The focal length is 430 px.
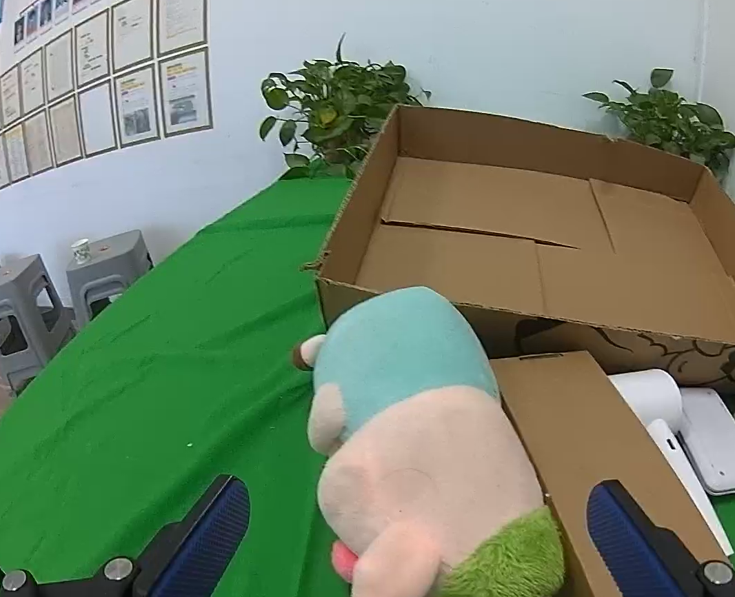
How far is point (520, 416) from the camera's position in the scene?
0.190 metres

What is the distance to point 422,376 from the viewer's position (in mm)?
175

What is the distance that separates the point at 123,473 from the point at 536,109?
1403mm

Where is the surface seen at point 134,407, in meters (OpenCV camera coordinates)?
(-0.189, 0.079, 0.295)

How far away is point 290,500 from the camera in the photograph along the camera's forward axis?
0.224 meters

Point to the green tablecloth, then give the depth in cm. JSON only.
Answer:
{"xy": [151, 390], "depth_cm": 31.5}

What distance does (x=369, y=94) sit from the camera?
3.576 ft

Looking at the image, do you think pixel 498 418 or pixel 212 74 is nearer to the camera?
pixel 498 418

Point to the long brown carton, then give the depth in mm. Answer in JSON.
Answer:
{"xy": [576, 438], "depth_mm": 173}

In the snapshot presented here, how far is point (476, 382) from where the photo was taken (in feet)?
0.590

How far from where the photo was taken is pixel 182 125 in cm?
151.0

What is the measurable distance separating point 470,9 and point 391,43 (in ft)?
0.922

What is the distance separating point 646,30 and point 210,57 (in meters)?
1.524

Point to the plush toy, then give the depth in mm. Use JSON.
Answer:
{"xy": [420, 467], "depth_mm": 147}

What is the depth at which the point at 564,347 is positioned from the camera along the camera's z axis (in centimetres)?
25.2

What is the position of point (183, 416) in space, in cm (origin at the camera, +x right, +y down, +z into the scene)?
(-14.0, 8.3, 28.6)

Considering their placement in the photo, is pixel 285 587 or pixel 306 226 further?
pixel 306 226

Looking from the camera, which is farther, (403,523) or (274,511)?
(274,511)

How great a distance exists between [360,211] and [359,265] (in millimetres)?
47

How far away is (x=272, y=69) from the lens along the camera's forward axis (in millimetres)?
1339
